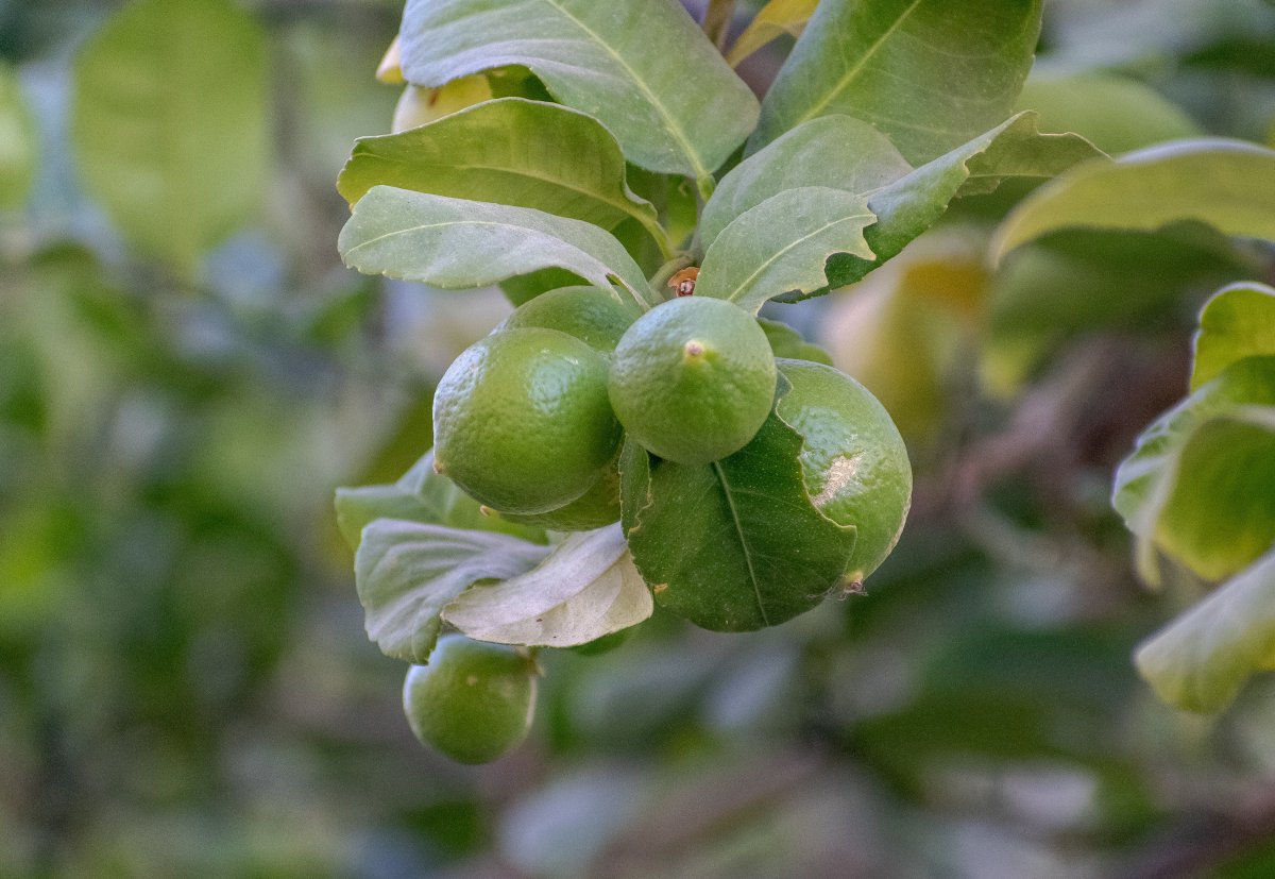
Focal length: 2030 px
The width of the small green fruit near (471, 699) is 0.037 m.
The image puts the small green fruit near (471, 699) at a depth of 0.590 m.
